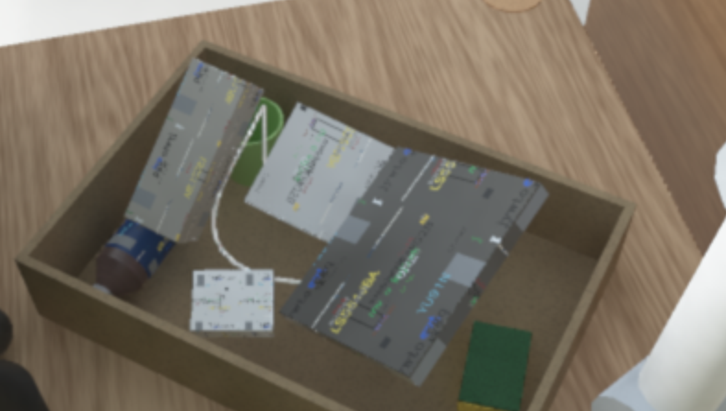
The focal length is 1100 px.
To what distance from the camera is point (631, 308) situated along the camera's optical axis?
1.345 m

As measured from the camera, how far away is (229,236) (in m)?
1.407

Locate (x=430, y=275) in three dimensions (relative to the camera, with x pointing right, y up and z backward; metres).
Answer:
(0.069, -0.073, -1.142)

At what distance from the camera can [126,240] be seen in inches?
52.01

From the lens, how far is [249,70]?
1.442 meters

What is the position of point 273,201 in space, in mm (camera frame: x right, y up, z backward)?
(-108, 4, -1321)

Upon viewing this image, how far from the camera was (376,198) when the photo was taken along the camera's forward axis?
50.00 inches

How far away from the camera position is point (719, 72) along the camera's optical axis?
146.7cm

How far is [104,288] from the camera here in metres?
1.302

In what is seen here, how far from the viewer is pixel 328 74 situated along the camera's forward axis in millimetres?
1586

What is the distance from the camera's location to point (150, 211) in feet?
4.145
